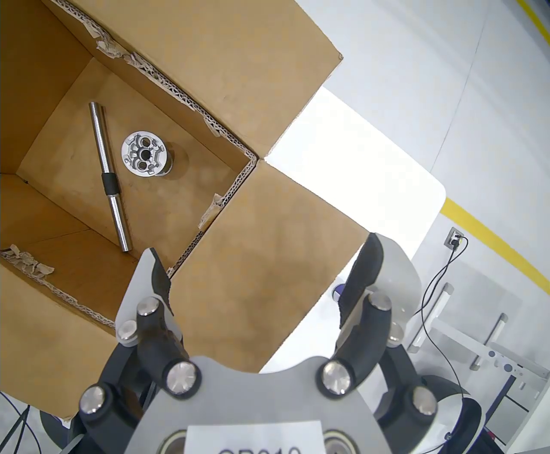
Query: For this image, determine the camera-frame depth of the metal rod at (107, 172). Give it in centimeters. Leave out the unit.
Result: 30.4
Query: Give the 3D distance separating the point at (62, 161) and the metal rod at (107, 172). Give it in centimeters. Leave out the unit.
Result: 7.7
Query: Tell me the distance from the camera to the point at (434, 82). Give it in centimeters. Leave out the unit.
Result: 102.7
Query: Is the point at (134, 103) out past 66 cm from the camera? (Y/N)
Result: N
